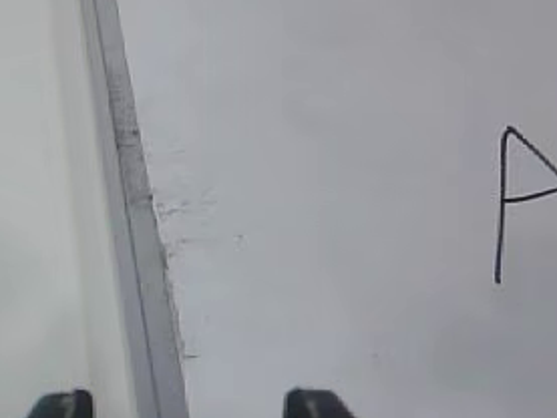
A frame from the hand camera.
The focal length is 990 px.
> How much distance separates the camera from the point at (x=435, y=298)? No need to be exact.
Measured from the camera, the point at (x=435, y=298) is 38 cm away.
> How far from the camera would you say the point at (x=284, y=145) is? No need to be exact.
The distance between the lens and the point at (x=284, y=145) is 43 cm.
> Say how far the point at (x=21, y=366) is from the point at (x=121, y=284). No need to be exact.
Going straight from the point at (x=21, y=366) to the point at (x=121, y=284) covers 5 cm.
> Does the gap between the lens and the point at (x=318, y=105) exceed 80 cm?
no
